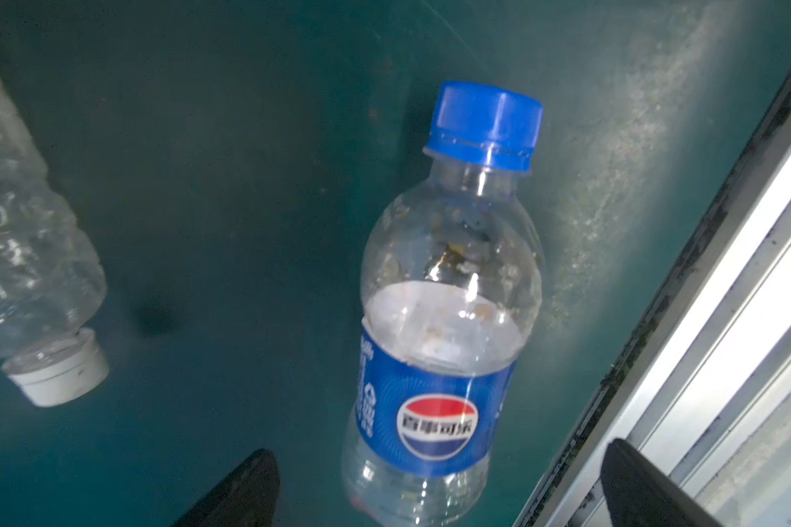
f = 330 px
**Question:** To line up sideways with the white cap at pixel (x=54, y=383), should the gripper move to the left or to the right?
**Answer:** left

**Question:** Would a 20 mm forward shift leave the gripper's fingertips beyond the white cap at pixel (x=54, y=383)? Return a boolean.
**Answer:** false

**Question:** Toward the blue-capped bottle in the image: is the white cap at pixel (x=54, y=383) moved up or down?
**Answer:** up

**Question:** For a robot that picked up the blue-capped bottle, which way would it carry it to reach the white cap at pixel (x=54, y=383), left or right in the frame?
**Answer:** left

